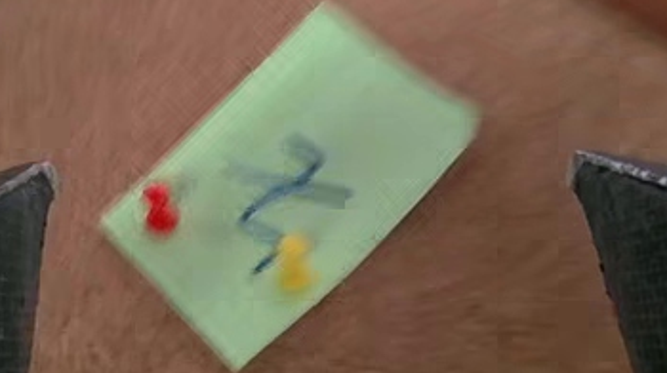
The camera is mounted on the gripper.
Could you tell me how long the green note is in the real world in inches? 3.1
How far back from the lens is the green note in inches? 7.2
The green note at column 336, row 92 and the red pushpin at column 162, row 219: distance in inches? 2.1
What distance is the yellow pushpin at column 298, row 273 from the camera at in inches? 6.3
